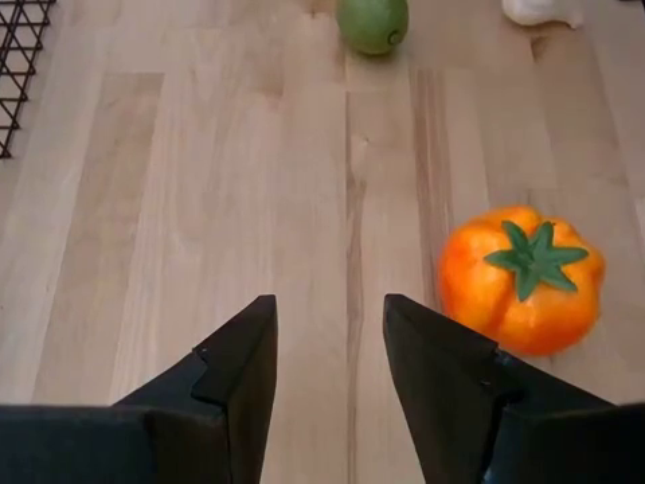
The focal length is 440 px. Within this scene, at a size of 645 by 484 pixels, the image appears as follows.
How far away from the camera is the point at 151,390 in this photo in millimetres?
61

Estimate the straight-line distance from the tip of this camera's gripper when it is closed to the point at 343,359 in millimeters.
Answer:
155

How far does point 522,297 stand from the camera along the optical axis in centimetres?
21.0

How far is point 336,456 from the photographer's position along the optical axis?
0.780 ft

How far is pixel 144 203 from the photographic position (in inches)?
11.39

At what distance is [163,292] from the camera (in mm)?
268

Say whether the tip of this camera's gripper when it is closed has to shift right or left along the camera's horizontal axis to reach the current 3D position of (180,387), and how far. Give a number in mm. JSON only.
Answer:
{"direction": "left", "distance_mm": 22}

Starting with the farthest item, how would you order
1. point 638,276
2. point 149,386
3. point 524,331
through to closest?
point 638,276 > point 524,331 > point 149,386

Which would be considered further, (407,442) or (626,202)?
(626,202)

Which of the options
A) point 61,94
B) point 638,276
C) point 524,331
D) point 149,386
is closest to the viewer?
point 149,386

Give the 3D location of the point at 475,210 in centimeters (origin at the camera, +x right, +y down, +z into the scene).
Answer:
(9.9, -2.1, 29.3)

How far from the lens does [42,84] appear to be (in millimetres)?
323

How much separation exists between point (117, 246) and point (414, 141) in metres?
0.21

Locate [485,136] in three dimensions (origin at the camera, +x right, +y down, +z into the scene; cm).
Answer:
(11.4, -7.4, 31.4)

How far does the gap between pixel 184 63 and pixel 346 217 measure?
179 mm

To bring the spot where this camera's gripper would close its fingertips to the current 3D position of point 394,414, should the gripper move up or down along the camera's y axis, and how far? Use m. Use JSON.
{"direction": "down", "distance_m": 0.077}

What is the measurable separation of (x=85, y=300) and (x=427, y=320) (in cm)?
24.5

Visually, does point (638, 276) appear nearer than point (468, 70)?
Yes

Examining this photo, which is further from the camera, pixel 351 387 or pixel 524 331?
pixel 351 387

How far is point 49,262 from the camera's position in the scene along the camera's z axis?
0.894ft

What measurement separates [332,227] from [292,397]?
0.354 feet

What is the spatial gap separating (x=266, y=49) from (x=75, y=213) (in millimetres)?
189

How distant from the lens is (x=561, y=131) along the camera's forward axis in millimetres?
318

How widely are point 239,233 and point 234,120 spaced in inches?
3.51

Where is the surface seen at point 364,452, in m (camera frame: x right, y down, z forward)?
(0.023, 0.115, 0.239)

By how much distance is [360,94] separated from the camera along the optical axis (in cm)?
32.4

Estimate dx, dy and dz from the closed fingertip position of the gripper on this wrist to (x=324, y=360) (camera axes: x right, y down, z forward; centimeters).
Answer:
(-0.1, 5.0, 14.6)
